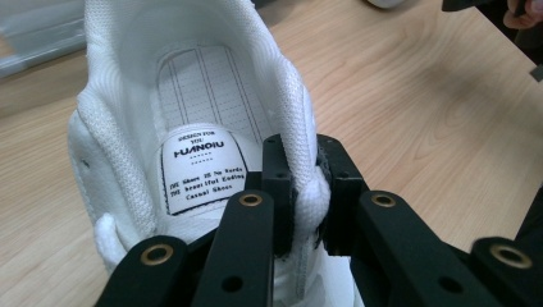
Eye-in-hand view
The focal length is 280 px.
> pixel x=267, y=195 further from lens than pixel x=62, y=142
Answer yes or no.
No
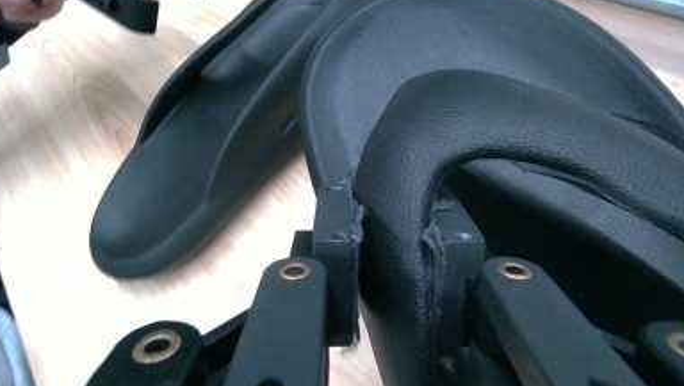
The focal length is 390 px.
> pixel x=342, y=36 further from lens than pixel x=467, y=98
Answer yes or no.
Yes
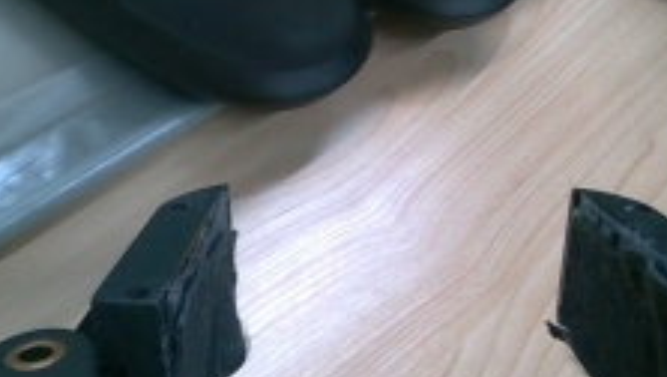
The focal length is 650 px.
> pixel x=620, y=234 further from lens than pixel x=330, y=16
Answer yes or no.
No
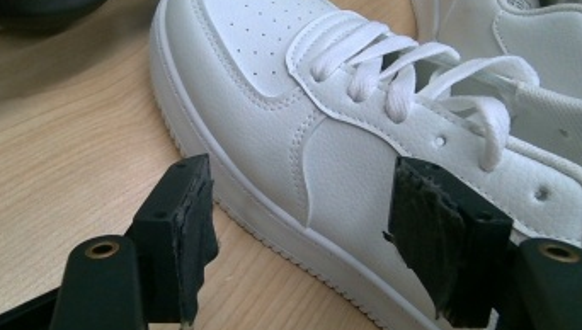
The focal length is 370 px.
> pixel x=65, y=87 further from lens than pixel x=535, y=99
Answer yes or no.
Yes
